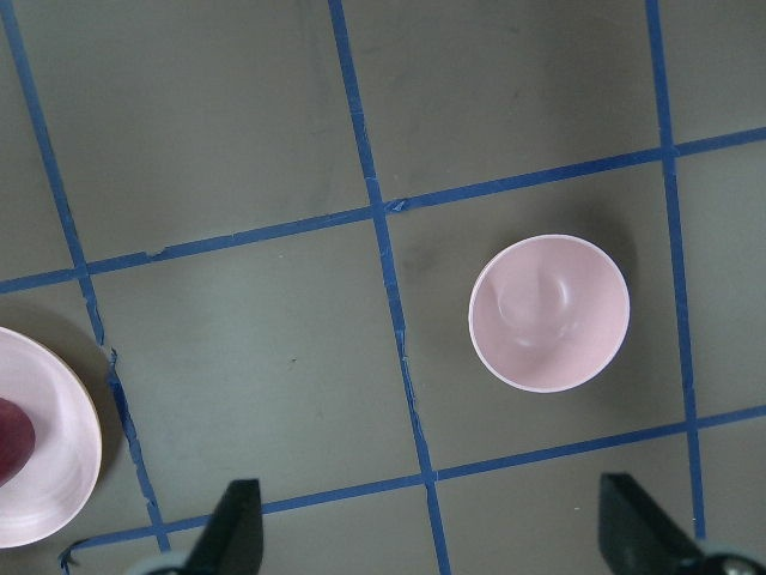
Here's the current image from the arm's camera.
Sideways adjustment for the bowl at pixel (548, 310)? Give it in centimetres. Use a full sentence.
The sideways correction needed to align the end effector with the bowl at pixel (548, 310) is 12.0 centimetres right.
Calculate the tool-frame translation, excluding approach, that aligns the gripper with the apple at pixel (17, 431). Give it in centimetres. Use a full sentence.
To center the apple at pixel (17, 431) on the tool axis, the gripper moves 30.9 centimetres left and 8.5 centimetres down.
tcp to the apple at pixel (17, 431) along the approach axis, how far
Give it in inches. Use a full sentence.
The approach-axis offset between the TCP and the apple at pixel (17, 431) is 10.7 inches.
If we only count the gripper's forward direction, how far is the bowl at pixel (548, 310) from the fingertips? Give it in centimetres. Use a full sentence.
The gripper's remaining advance to be level with the bowl at pixel (548, 310) is 30.2 centimetres.
